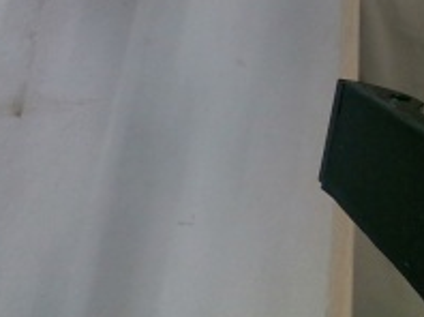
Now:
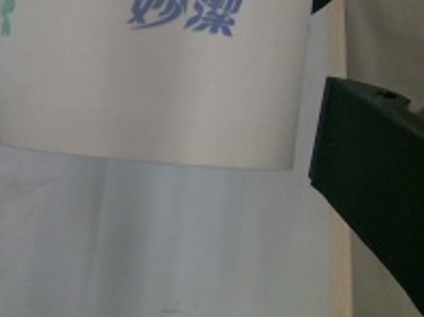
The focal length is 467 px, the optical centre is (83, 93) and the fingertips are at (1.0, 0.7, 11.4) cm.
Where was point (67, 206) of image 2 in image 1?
[99, 124]
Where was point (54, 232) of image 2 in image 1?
[86, 145]
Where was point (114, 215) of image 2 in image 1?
[140, 135]
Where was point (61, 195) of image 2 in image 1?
[94, 115]
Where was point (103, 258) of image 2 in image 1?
[127, 171]
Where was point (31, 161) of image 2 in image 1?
[71, 83]
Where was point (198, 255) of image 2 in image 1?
[212, 178]
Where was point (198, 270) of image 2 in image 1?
[211, 191]
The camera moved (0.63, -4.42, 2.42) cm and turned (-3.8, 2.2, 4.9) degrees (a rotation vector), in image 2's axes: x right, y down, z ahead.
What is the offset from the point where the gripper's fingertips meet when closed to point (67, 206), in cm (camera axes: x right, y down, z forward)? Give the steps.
Match in image 1: (99, 124)
Lens distortion: small
With the camera's turn undone = (99, 124) rotated by (3.8, -2.2, -4.9) degrees = (82, 92)
Parallax in y = 92 − 206 = -114 px
Pixels from centre = 92 − 93 = -1 px
Depth = (focal length × move down − pixels from centre × move ahead) ÷ parallax = (467 × (-4.42) − (-1) × 2.42) ÷ (-114) = (-2064.14 − (-2.42)) ÷ (-114) = -2061.72 ÷ (-114) = 18.1 cm
Right of the camera = (x − centre x) × depth ÷ focal length = (67 − 83) × 18.1 ÷ 467 = -0.6 cm
Down from the camera = (y − centre y) × depth ÷ focal length = (206 − 93) × 18.1 ÷ 467 = 4.4 cm
From the fingertips = (right, down, depth) − fingertips = (-0.6, 4.4, 18.1) − (1.0, 0.7, 11.4) = (-1.6, 3.7, 6.7) cm
Is that point where the fingertips would close? no
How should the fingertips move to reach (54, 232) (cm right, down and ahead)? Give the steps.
Match in image 1: (86, 145)
Lens distortion: small
With the camera's turn undone = (86, 145) rotated by (3.8, -2.2, -4.9) degrees = (71, 114)
Parallax in y = 114 − 232 = -118 px
Pixels from centre = 114 − 93 = 21 px
Depth = (focal length × move down − pixels from centre × move ahead) ÷ parallax = (467 × (-4.42) − 21 × 2.42) ÷ (-118) = (-2064.14 − 50.82) ÷ (-118) = -2114.96 ÷ (-118) = 17.9 cm
Right of the camera = (x − centre x) × depth ÷ focal length = (54 − 83) × 17.9 ÷ 467 = -1.1 cm
Down from the camera = (y − centre y) × depth ÷ focal length = (232 − 93) × 17.9 ÷ 467 = 5.3 cm
From the fingertips = (right, down, depth) − fingertips = (-1.1, 5.3, 17.9) − (1.0, 0.7, 11.4) = (-2.1, 4.6, 6.5) cm
Is that point where the fingertips would close? no
